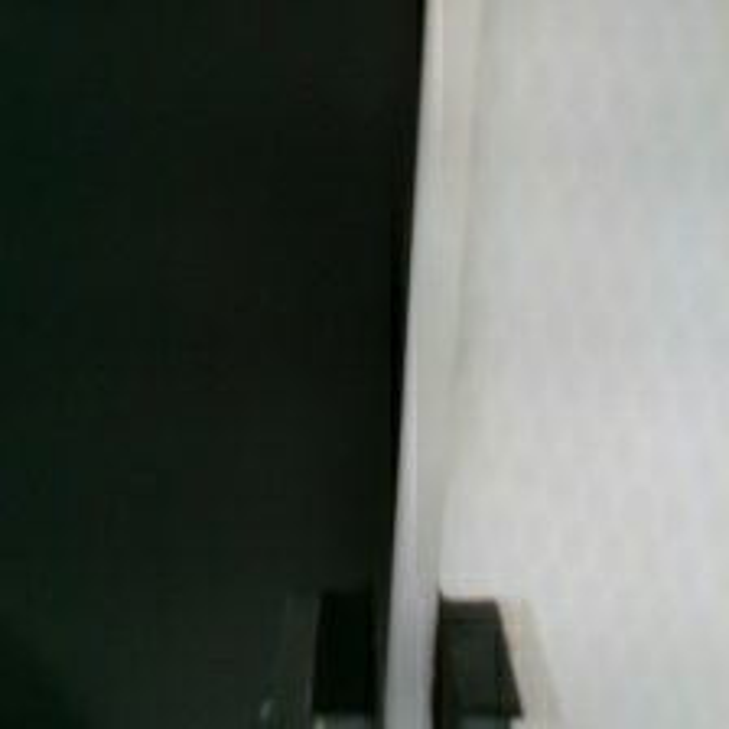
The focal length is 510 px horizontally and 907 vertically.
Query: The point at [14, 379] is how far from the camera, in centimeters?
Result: 12.3 centimeters.
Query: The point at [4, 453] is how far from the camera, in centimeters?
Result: 12.5 centimeters.
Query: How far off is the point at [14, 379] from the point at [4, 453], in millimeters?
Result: 11 millimeters.
